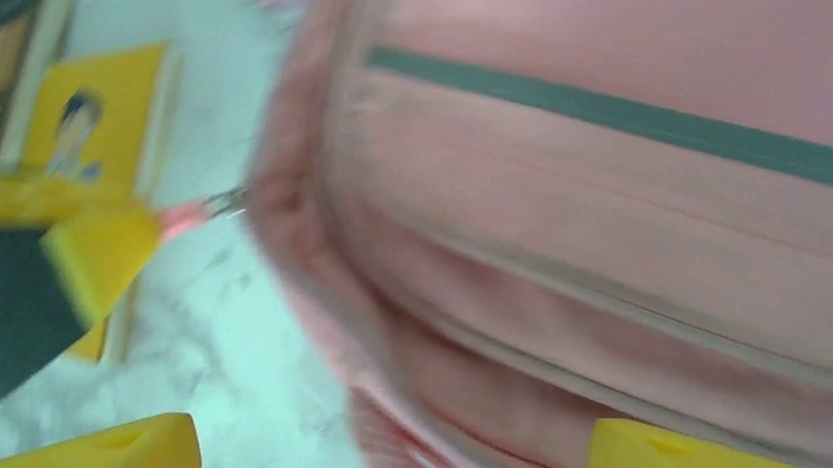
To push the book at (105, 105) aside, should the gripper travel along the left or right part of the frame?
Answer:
left
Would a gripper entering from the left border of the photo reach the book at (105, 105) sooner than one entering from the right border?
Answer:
yes
